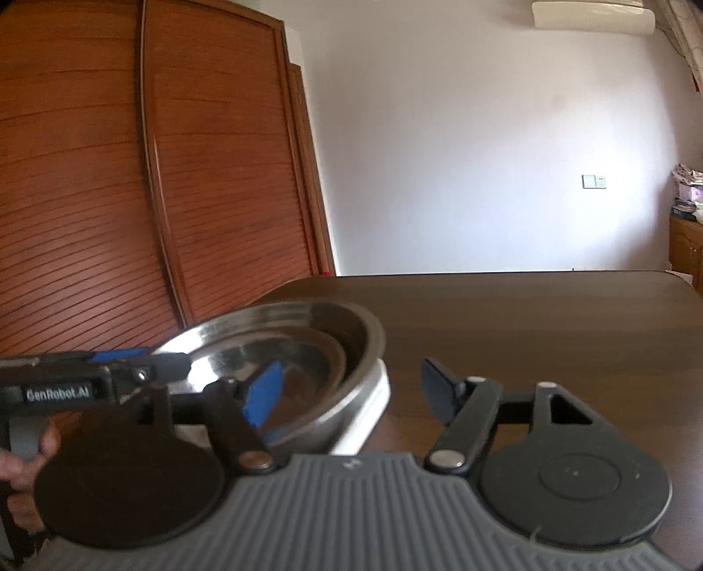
distance from camera to pixel [306, 262]?
4.6 feet

Tell me the distance between the camera and pixel [470, 315].
1.1 feet

i need the depth for pixel [384, 169]
6.8 feet

Distance of pixel [271, 27] relative to pixel [306, 262]?
3.7 feet

Tell which is farther away: pixel [169, 269] or pixel [316, 61].
Pixel [316, 61]

Find how much deeper pixel [337, 79] is than pixel [271, 27] in this image.
2.9 feet

